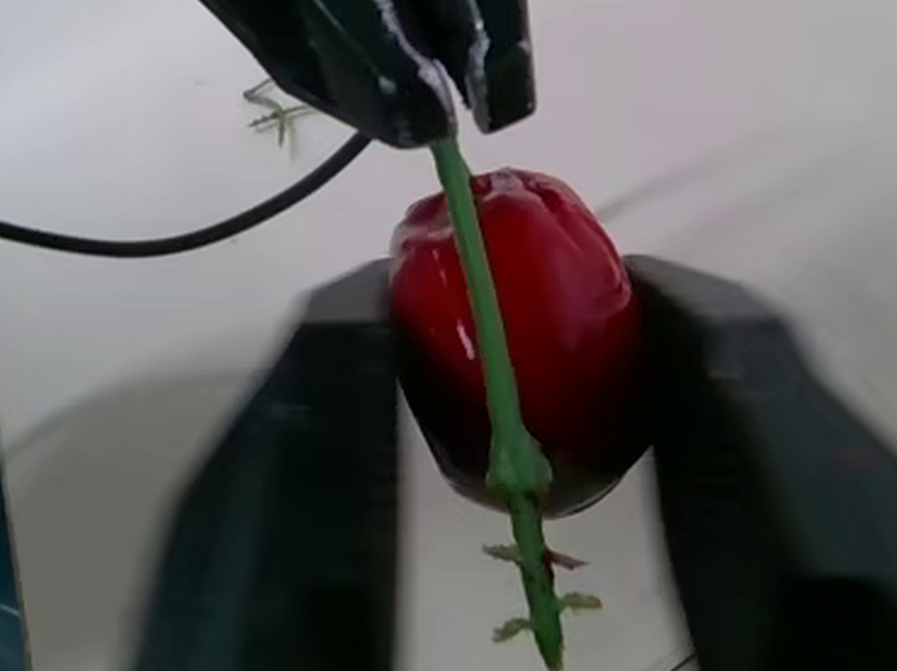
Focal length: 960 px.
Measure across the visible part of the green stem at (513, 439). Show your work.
Physical size ~ 4.6 cm
Opposite edges: (467, 168), (553, 669)
Size in the image = sqrt((553 - 467)**2 + (669 - 168)**2) = 508 px
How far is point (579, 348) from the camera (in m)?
0.078
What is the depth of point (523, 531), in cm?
7.9
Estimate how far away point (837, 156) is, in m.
0.297
